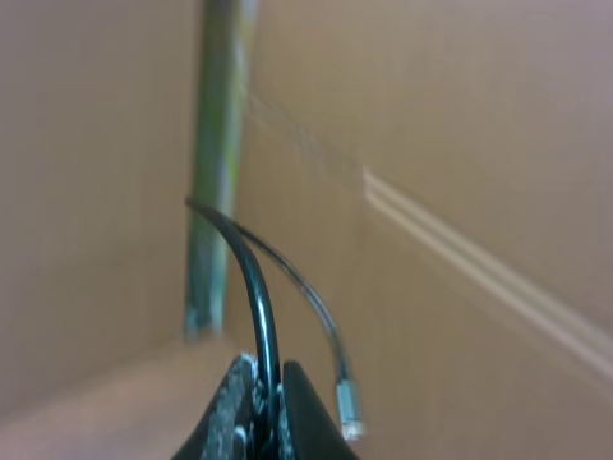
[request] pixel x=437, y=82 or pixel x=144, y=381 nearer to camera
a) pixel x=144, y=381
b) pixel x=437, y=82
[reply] b
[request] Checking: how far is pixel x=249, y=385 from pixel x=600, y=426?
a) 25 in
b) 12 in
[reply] b
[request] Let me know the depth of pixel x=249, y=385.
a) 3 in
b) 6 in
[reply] a
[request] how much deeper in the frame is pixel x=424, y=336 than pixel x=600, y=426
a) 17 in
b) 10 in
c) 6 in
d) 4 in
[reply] d
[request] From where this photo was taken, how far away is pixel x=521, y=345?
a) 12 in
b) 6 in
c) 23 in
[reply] a
